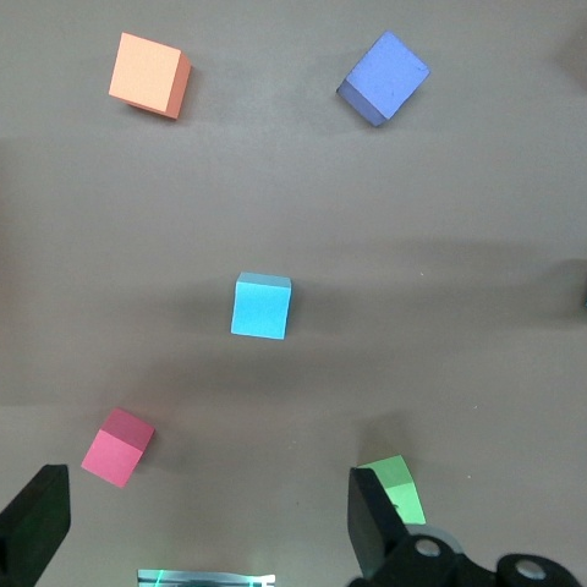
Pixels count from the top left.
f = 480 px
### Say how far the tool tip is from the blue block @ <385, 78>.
approximately 16.7 in

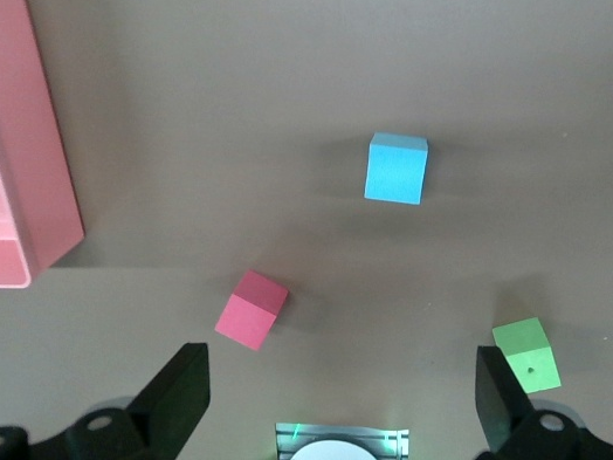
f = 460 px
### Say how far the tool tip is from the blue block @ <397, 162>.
approximately 12.1 in

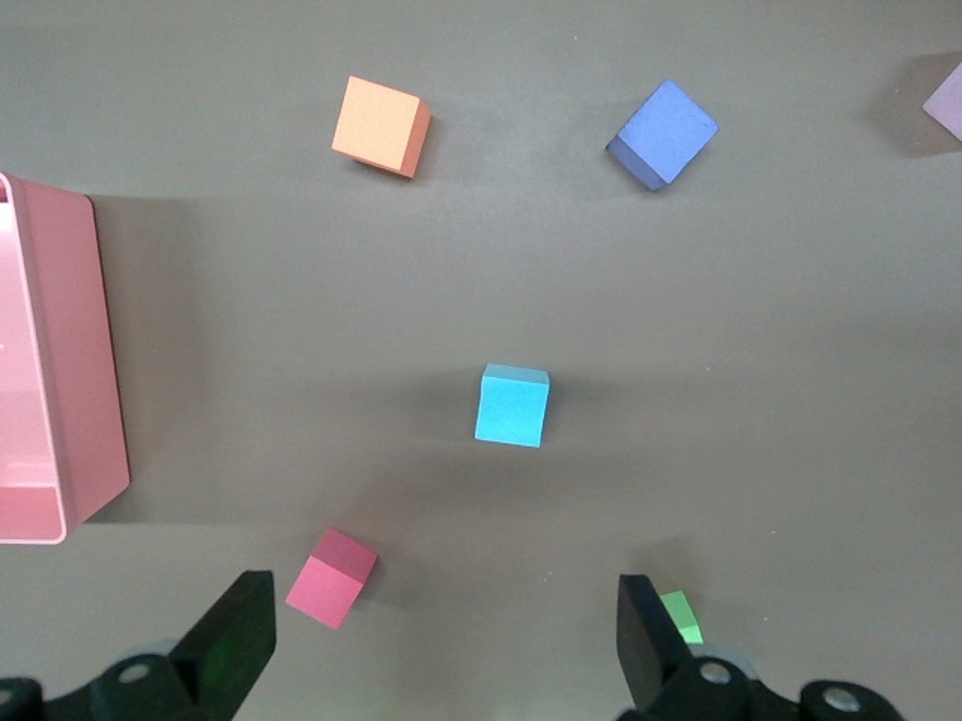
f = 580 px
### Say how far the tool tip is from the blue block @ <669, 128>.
approximately 16.5 in

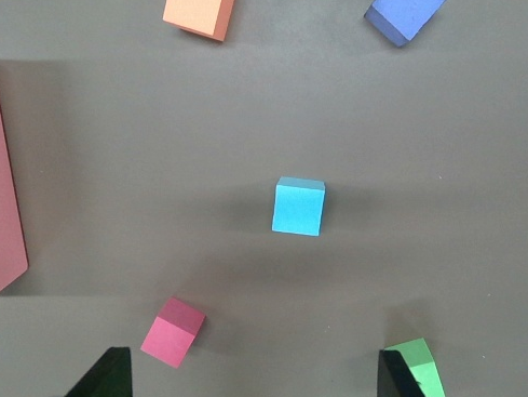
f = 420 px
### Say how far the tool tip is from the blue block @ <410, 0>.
approximately 16.8 in

